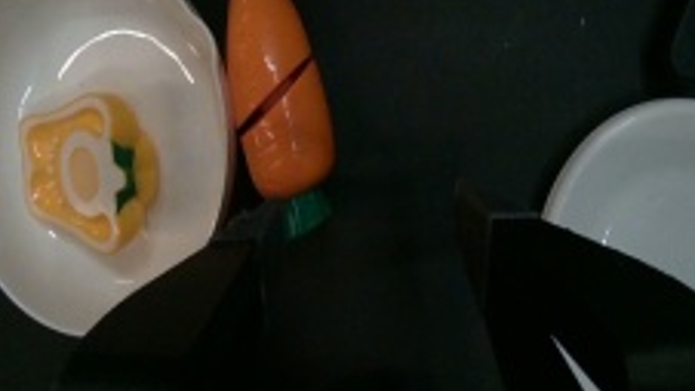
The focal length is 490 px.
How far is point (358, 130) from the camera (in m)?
0.210
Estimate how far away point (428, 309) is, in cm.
20.8
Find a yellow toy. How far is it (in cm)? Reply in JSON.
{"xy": [87, 177], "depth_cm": 19.3}
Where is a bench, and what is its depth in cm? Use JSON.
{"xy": [508, 10], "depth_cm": 20.4}
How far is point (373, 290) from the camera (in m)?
0.210
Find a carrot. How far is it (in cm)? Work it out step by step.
Location: (278, 78)
Endpoints: (227, 87), (314, 67)
Apparent size = √((314 − 227)² + (87 − 67)²) = 89 px
True size ≈ 3.3 cm
Distance from the camera = focal length × true size ÷ apparent size = 490 × 3.3 ÷ 89 = 18.2 cm
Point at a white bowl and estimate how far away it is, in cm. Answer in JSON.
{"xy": [13, 72], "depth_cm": 20.5}
